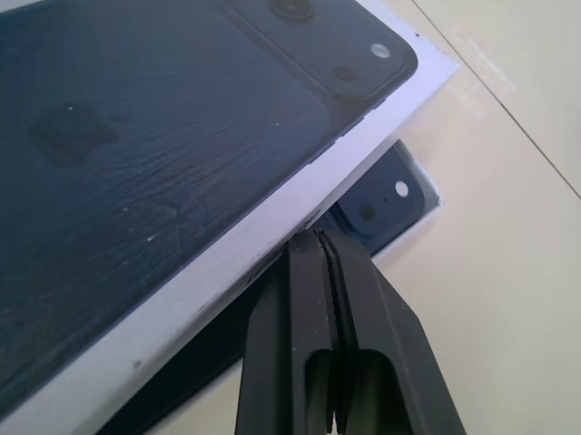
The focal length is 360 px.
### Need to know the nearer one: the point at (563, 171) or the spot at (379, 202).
The spot at (379, 202), it seems.

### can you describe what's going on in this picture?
two boxes with dark phone pictures on top and white sides are on a pale, cream-colored surface, with the nearer one partly covering the other. a dark gripper reaches in from the bottom, with its tips up against the boxes. a thin dark line runs across the surface at the upper right.

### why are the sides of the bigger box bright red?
they aren't red, the sides of the bigger box are white.

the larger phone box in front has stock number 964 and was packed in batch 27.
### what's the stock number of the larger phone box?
964

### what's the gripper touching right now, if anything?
looks like the edge of a phone box

